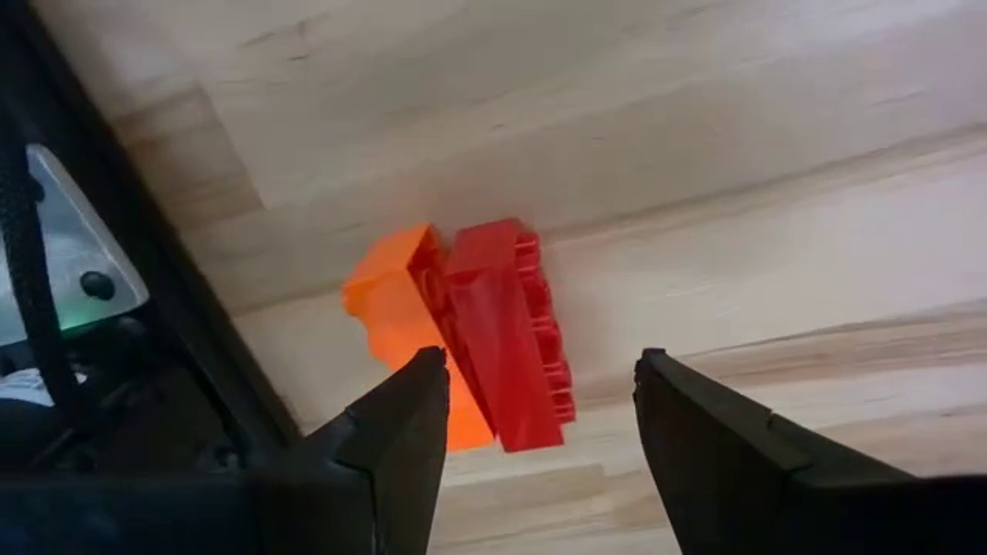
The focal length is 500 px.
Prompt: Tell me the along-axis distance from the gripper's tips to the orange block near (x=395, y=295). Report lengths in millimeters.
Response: Around 25 mm forward.

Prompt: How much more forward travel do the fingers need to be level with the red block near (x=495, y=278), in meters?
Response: 0.018 m or so.

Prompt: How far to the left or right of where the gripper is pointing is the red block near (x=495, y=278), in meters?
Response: Should be 0.011 m to the left.

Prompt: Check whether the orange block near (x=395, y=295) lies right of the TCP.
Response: No

